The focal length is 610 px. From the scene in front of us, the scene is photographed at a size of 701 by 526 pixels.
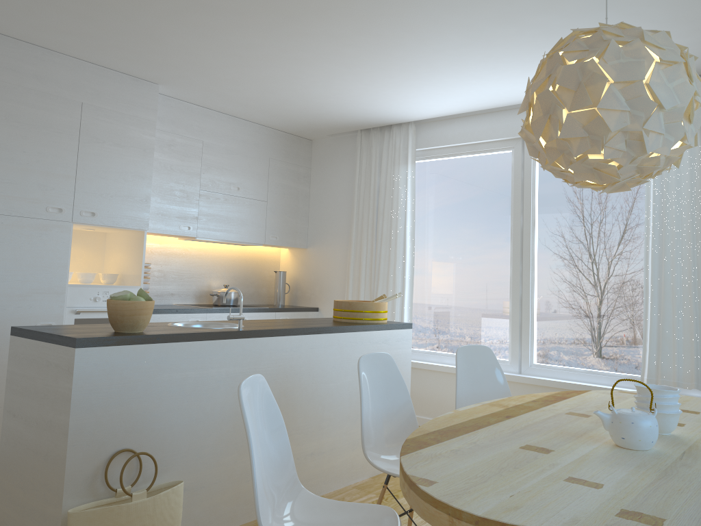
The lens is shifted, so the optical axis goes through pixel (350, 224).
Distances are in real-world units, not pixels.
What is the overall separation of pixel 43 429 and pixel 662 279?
3.77m

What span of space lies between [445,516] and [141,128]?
400cm

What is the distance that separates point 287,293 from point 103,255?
2.05 m

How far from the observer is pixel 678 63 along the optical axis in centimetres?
204

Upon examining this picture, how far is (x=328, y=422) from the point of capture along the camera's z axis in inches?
138

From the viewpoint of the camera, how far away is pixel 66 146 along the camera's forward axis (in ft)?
13.7

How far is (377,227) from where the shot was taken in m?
5.66

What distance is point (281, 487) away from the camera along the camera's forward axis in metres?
1.97

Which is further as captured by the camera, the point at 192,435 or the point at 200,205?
the point at 200,205

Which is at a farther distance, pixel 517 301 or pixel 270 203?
pixel 270 203

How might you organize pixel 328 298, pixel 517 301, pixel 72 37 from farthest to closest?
pixel 328 298
pixel 517 301
pixel 72 37

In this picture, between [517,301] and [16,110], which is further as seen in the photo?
[517,301]

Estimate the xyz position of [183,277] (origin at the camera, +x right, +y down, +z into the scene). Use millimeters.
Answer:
(-1544, 482, 5591)

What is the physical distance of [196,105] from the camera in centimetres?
530

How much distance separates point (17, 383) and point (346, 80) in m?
2.92

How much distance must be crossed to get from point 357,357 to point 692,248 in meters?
2.33

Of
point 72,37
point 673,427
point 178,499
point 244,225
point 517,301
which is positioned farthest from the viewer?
point 244,225

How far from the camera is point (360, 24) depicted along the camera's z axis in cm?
351

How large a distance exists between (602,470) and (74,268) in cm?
427

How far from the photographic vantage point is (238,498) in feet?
9.77

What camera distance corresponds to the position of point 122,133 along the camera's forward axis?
4513 millimetres

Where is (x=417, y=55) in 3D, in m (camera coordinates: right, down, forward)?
(0.44, -1.10, 3.96)

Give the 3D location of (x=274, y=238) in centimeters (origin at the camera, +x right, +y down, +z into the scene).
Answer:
(-75, 13, 599)
